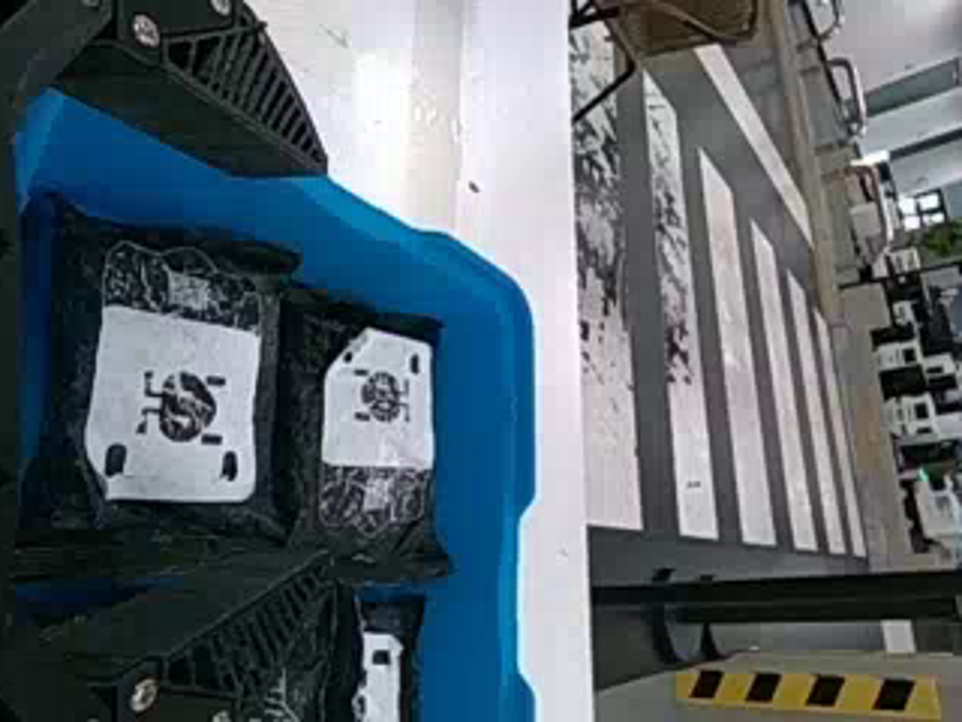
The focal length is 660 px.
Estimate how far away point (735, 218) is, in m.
4.240
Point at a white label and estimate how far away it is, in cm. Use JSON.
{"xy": [169, 440], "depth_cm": 22.7}
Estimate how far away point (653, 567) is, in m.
2.258
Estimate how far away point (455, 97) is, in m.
0.480
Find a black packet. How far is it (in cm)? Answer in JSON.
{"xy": [356, 368], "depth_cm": 30.2}
